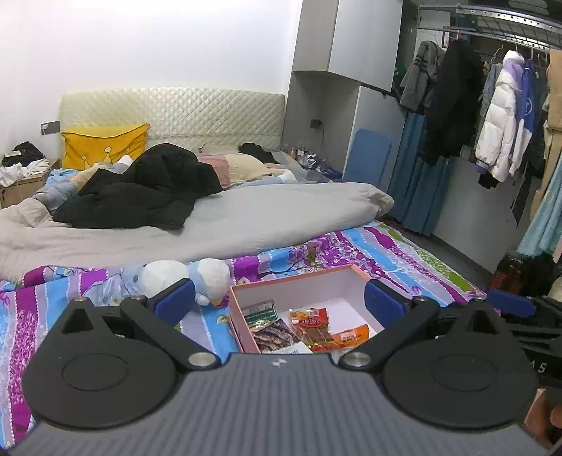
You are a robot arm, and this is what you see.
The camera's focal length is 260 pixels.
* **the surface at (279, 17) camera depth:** 175.0 centimeters.
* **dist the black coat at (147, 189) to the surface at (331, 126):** 180.7 centimeters.
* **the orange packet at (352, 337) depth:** 53.9 centimeters.
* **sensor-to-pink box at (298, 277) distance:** 61.3 centimeters.
